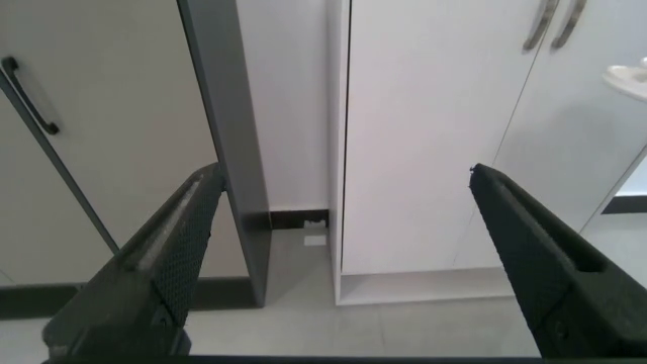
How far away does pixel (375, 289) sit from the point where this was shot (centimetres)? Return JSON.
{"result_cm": 83.0}

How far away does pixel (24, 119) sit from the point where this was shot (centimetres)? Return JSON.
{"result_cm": 45.9}

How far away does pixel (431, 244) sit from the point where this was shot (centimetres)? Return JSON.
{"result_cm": 67.7}

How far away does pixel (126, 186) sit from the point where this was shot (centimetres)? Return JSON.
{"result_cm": 54.0}

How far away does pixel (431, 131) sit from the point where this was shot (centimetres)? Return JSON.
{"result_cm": 50.3}

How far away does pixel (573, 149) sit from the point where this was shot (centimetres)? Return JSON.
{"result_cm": 54.2}

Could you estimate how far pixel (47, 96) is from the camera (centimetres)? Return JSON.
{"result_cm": 44.1}

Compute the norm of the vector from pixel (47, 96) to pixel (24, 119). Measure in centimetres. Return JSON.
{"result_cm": 5.7}

